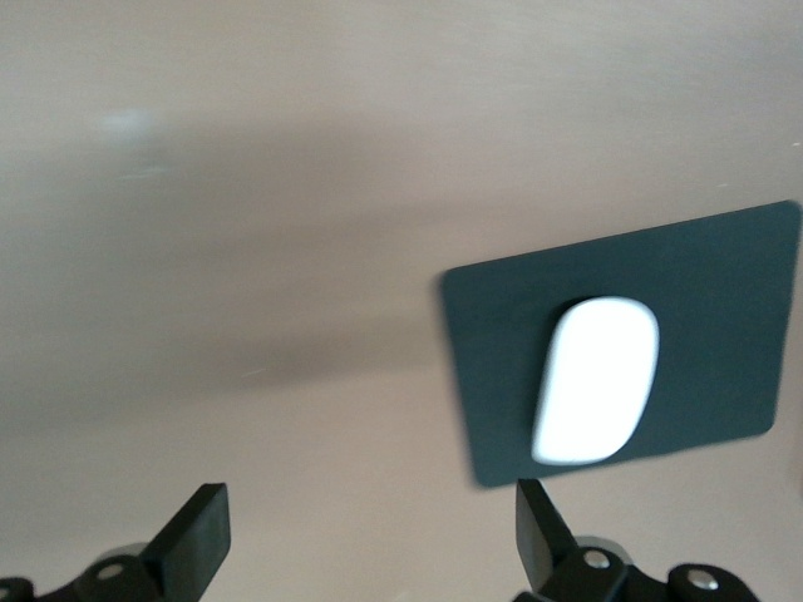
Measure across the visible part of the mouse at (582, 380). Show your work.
Physical span ≈ 6.1 cm
Endpoints: (544, 373), (648, 394)
Span in the image = √((648 − 544)² + (394 − 373)²) = 106 px
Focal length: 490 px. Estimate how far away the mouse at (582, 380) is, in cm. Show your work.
Distance = focal length × physical span / span in the image = 490 × 6.1 / 106 = 28.2 cm
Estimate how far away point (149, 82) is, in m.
0.22
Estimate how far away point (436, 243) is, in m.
0.26
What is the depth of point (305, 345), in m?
0.28
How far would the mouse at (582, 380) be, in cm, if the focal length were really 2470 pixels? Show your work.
Distance = focal length × physical span / span in the image = 2470 × 6.1 / 106 = 142.1 cm
